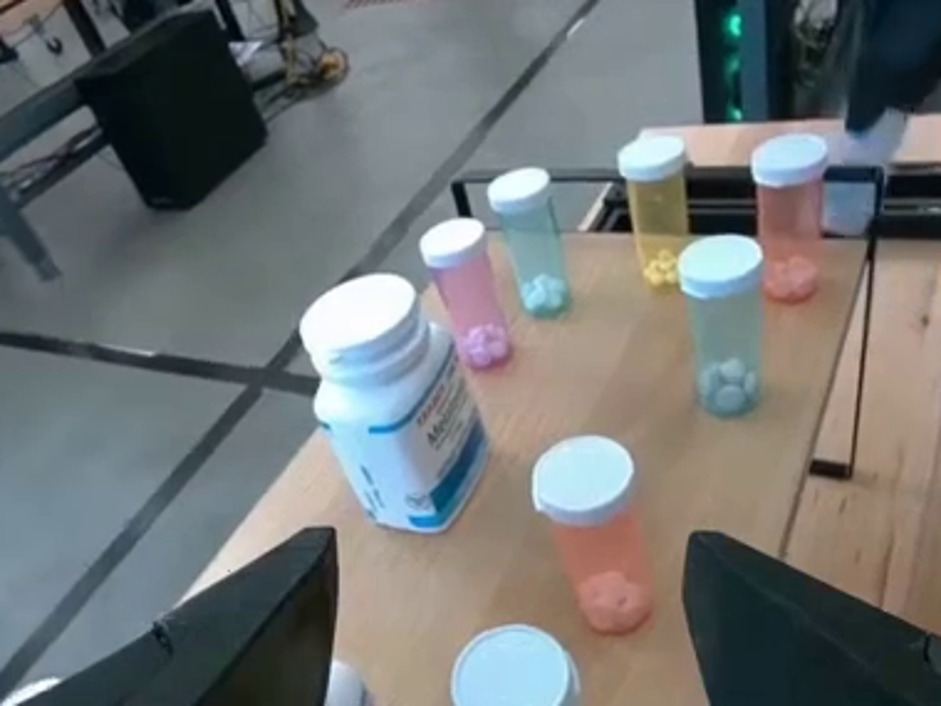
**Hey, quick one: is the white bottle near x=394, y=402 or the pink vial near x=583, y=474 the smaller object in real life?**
pink vial

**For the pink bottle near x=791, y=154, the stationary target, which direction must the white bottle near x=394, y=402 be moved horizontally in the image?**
right

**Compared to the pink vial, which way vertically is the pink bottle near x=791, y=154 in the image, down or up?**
up

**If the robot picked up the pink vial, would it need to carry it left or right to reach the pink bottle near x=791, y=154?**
right

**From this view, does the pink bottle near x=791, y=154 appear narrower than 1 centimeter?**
No.

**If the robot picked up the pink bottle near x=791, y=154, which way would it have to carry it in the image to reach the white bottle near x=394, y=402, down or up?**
down

